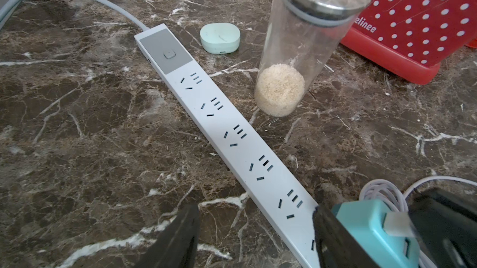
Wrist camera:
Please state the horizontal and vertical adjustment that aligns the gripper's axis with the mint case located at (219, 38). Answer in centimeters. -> In the gripper's frame, pointing the fingers straight at the mint case located at (219, 38) calls for a shift of 5.1 cm to the left and 6.0 cm up.
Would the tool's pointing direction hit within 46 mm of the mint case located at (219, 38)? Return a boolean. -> False
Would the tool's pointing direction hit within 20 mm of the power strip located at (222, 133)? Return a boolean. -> False
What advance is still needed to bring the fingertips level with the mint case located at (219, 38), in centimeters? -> I'd say 21.6 cm.
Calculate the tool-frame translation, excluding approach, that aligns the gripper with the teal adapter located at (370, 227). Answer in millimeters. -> Go 74 mm to the right and 25 mm down.
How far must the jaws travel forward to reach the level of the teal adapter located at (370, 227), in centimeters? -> 0.9 cm more.
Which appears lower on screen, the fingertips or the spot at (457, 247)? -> The spot at (457, 247) is lower in the shot.
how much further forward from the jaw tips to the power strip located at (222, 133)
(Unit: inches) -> Approx. 4.0 in.
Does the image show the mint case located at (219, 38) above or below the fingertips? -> The mint case located at (219, 38) appears above the fingertips in the image.
